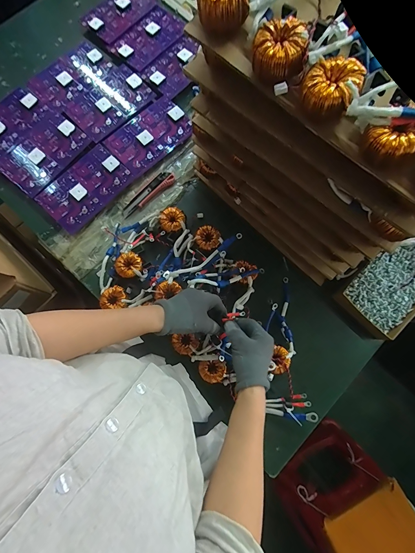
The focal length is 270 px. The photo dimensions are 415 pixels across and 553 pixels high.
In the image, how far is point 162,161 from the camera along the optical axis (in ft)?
2.17

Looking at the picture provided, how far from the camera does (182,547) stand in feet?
0.81

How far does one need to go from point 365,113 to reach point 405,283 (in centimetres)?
43.9

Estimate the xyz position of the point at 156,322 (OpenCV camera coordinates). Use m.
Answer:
(-0.078, 0.071, 0.421)

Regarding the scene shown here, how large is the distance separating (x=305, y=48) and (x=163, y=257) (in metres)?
0.42

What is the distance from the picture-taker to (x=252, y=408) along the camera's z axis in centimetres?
39.5

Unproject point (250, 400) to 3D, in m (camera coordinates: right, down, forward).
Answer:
(0.064, 0.182, 0.399)

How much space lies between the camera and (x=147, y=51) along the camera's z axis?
2.345ft

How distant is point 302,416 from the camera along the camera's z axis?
0.53 m

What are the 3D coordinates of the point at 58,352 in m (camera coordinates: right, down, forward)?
(-0.203, 0.103, 0.370)

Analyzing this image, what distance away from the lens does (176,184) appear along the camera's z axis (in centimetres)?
66.4

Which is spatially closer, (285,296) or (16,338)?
(16,338)

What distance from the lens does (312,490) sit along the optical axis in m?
0.90

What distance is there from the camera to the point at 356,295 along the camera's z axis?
22.82 inches

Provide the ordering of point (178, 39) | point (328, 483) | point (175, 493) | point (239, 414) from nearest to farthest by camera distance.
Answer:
1. point (175, 493)
2. point (239, 414)
3. point (178, 39)
4. point (328, 483)

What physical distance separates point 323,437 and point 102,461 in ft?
3.68

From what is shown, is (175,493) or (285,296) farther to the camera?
(285,296)

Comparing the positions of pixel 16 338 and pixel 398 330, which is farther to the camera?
pixel 398 330

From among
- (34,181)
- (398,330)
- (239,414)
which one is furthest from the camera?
(34,181)

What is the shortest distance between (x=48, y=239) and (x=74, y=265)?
89 millimetres

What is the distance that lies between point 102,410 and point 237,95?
44.0 cm

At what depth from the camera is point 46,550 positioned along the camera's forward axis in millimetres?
179

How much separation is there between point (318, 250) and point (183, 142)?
0.42 metres
